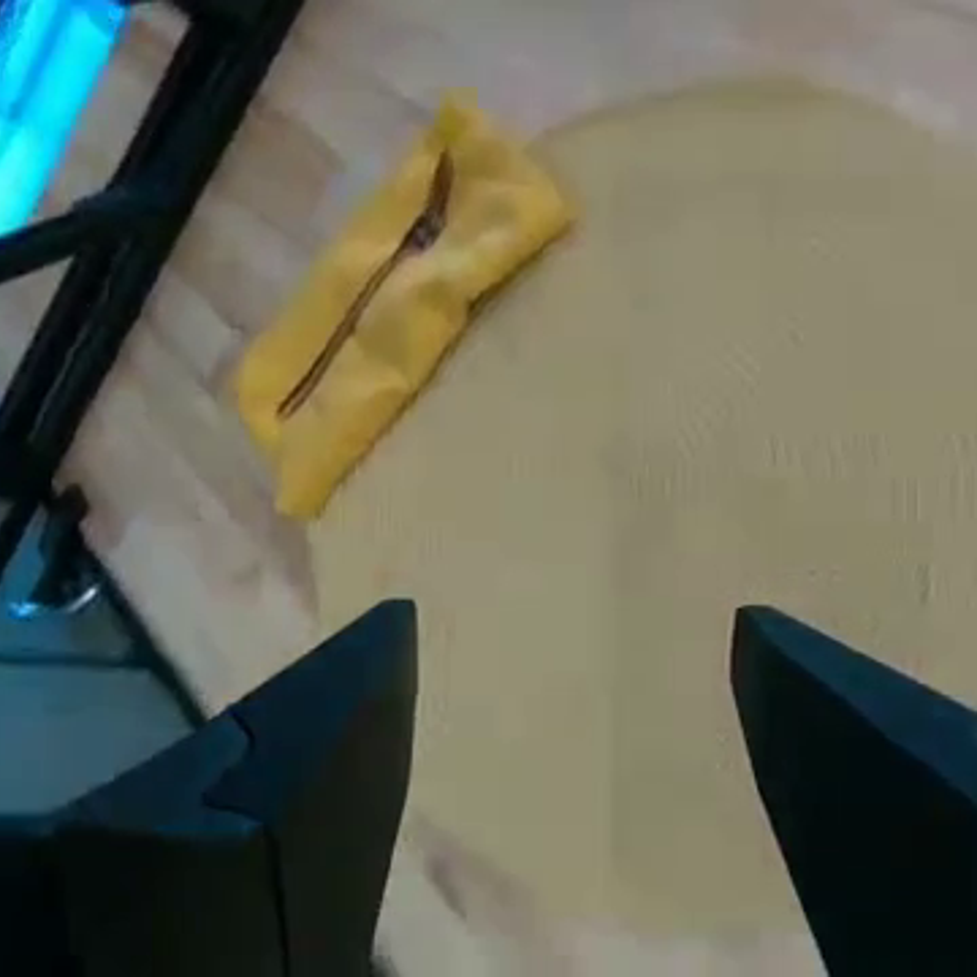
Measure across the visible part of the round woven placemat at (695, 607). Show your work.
Real span: about 35.4 cm
Opposite edges: (529, 890), (965, 152)
Apparent span = sqrt((965 - 529)^2 + (890 - 152)^2) = 857 px
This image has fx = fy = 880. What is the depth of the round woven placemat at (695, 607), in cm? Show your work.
Distance from the camera = focal length * real span / apparent span = 880 * 35.4 / 857 = 36.4 cm
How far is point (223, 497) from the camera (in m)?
0.535
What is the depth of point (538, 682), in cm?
40.3
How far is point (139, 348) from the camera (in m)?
0.603
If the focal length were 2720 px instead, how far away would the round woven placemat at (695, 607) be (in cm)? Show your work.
Distance from the camera = focal length * real span / apparent span = 2720 * 35.4 / 857 = 112.4 cm
